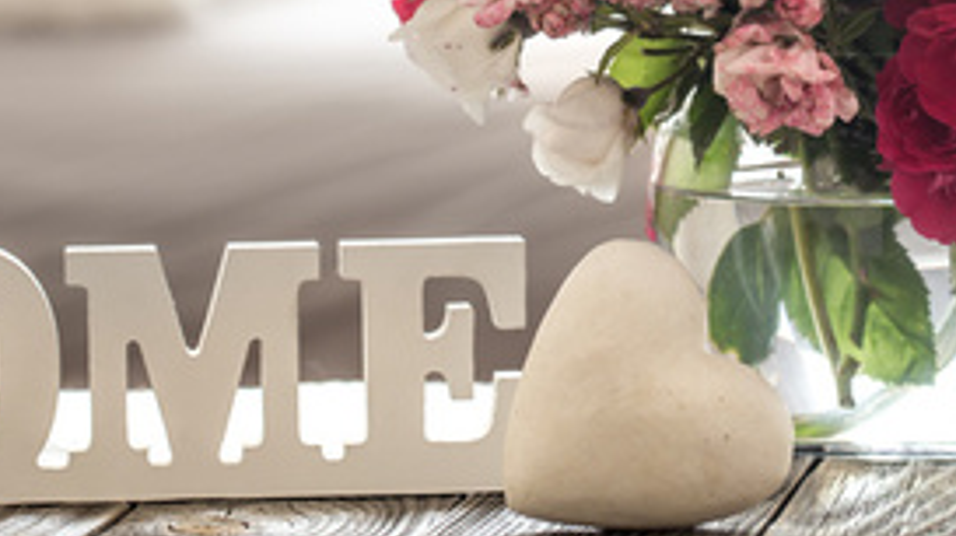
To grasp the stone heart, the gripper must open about 8.4 cm.
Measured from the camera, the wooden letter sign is 118.3 cm away.
